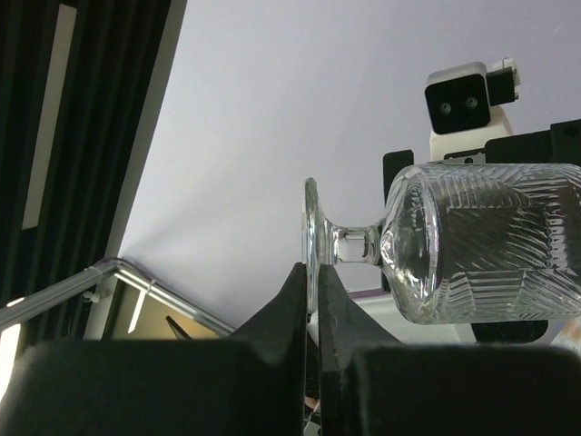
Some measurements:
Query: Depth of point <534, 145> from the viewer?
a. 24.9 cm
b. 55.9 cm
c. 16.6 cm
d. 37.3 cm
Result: a
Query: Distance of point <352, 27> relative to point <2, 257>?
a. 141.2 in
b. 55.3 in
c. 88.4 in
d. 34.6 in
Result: c
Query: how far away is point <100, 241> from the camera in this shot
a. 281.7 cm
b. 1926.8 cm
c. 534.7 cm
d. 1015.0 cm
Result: a
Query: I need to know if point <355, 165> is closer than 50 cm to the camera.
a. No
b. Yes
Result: a
